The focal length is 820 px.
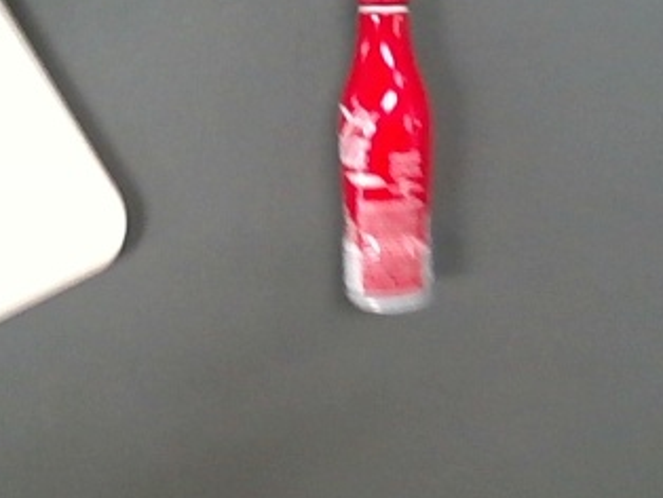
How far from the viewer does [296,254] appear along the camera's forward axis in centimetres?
50.7

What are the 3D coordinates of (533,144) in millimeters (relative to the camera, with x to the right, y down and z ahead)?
(120, -62, 478)

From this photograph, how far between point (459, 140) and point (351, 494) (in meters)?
0.254

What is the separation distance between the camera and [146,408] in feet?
1.792

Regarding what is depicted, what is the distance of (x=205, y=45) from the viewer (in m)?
0.474

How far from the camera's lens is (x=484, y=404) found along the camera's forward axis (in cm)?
52.9

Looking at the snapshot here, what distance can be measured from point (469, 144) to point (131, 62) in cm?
20.1

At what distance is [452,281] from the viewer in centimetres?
50.5

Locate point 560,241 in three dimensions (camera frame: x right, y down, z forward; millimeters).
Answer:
(141, -4, 493)

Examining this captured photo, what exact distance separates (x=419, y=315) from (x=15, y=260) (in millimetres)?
254

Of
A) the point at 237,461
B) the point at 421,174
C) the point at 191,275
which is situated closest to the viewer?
the point at 421,174

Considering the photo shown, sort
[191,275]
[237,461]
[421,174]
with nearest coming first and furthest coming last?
[421,174] < [191,275] < [237,461]

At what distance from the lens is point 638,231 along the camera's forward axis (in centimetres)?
48.8

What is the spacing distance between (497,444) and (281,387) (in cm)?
14.9

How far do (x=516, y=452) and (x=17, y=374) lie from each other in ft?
1.100

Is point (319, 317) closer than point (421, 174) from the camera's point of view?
No

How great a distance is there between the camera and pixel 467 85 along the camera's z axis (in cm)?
47.1

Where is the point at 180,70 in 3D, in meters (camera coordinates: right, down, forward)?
(-0.086, -0.102, 0.479)

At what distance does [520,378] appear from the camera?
1.713ft

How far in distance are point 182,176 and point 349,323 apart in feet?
0.451

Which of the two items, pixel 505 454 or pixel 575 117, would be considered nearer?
pixel 575 117

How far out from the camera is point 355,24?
1.521 ft

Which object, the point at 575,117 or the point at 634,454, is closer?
the point at 575,117
